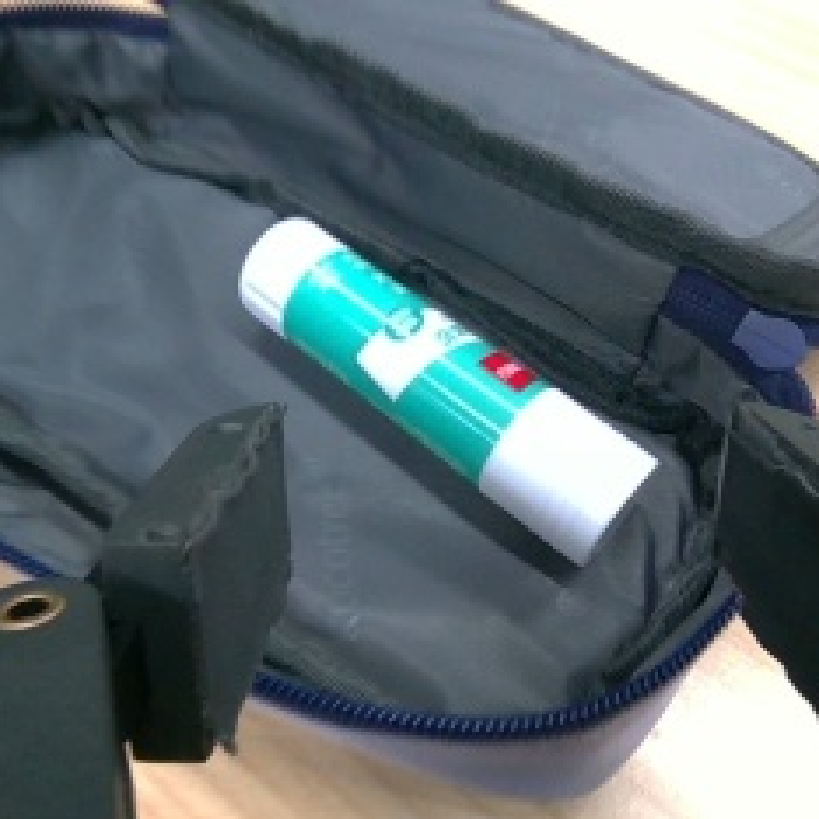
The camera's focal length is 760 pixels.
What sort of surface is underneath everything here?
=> It is a light surface that looks like wood.
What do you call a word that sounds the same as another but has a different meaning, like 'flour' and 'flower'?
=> A homophone
Distance of the green-and-white glue stick seen at (x=446, y=386) from the lens (meters)? Leave out the unit.
=> 0.147
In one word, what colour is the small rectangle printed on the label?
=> Red
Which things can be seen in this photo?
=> There is a glue stick inside an open zippered case, with two black gripper fingers at the edges.
need width of the green-and-white glue stick seen at (x=446, y=386)
In meters, please. Leave out the unit.
=> 0.024
